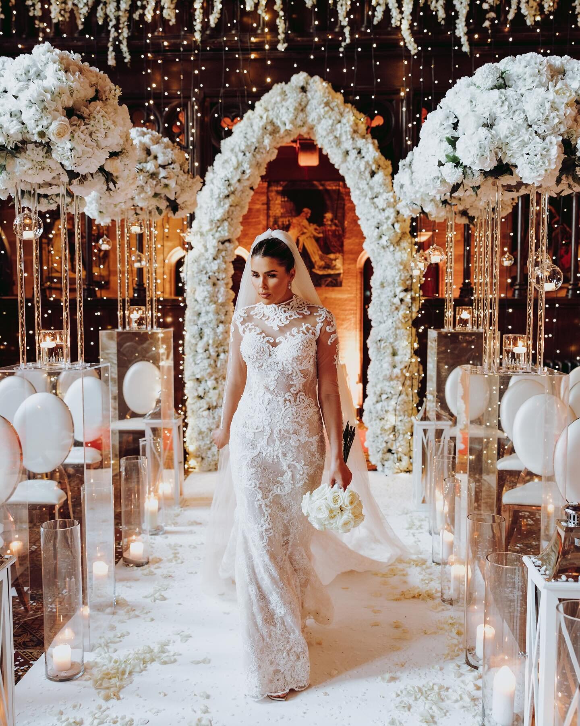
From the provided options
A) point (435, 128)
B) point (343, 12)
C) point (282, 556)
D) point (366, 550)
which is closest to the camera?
point (282, 556)

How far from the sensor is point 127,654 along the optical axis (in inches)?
143

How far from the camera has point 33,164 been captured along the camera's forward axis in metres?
3.63

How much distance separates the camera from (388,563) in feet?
16.3

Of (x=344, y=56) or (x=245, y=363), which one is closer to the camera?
(x=245, y=363)

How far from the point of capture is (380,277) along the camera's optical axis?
25.3ft

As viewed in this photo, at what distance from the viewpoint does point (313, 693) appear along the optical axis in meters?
3.24

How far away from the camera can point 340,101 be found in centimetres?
747

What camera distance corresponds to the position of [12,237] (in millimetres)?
10359

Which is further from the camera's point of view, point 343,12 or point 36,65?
point 343,12

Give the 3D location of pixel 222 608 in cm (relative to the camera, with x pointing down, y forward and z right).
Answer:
(151, 423, -41)

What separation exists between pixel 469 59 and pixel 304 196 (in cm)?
436

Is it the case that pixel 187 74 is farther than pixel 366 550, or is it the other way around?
pixel 187 74

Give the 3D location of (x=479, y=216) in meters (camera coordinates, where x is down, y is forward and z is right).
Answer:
(-1.32, 6.19, 1.71)

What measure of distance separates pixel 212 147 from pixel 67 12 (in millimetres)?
2218

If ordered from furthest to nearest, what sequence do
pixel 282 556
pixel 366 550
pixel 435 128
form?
pixel 366 550 → pixel 435 128 → pixel 282 556

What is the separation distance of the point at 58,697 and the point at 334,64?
7.01m

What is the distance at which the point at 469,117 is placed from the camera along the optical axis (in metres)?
3.68

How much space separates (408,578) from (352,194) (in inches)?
180

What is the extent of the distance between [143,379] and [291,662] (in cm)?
311

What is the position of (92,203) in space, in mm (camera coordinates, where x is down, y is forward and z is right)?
(-1302, 5617, -1614)

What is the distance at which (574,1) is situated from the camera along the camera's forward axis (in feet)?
25.2

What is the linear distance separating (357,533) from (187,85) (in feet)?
18.4
